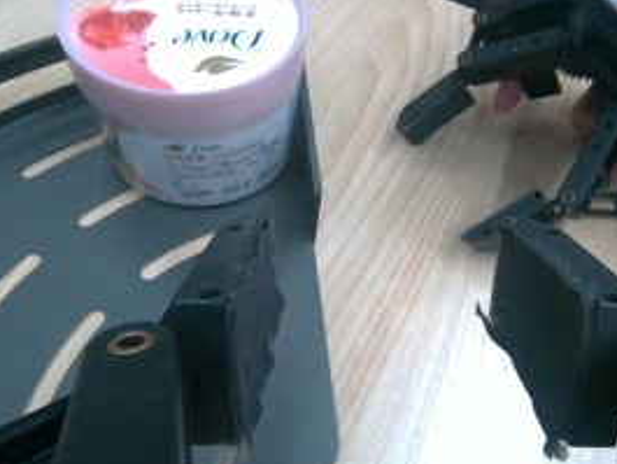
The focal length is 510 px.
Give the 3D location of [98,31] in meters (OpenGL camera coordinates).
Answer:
(-0.078, 0.075, -0.195)

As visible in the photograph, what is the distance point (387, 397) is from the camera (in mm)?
199

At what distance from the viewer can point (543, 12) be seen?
9.11 inches

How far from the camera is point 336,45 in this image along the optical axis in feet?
1.036

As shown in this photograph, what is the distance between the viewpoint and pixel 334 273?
0.228 meters

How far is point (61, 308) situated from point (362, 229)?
13.4 cm

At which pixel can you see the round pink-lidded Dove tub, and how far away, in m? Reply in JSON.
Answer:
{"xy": [182, 68], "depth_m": 0.189}

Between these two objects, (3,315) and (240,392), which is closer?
(240,392)

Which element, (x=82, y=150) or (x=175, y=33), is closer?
(x=175, y=33)

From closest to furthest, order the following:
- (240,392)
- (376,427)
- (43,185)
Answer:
(240,392) → (376,427) → (43,185)

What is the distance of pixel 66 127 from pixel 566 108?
283mm

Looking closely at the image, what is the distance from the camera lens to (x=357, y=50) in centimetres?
31.5

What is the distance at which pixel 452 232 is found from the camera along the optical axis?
0.803 feet

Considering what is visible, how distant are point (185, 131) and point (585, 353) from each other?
0.530ft

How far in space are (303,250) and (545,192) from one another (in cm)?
13.7

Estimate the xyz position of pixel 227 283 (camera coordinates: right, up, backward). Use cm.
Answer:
(-1.3, -0.8, -8.0)

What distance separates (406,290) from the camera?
0.226 m

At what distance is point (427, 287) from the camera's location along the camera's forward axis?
22.7cm
